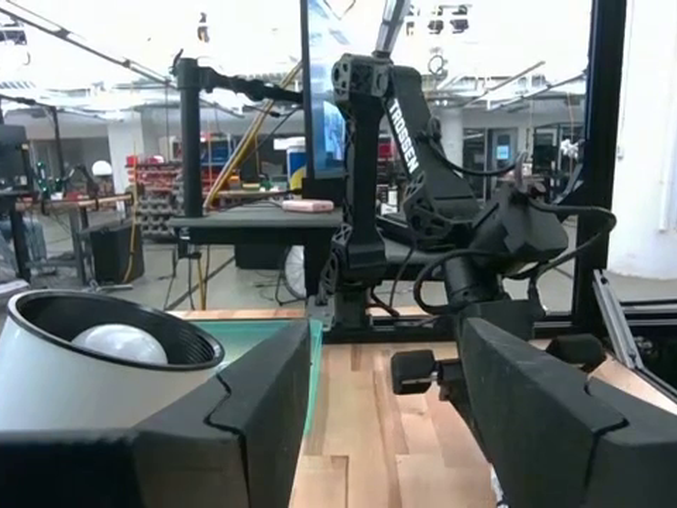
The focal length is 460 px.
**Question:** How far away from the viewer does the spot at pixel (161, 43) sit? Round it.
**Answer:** 14 ft

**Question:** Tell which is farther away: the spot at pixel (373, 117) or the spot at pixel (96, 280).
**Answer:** The spot at pixel (96, 280)

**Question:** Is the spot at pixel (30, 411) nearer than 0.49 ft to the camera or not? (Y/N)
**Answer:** N

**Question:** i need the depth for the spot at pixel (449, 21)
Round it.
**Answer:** 13 ft

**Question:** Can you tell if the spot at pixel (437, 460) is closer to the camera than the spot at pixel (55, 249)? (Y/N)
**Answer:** Y

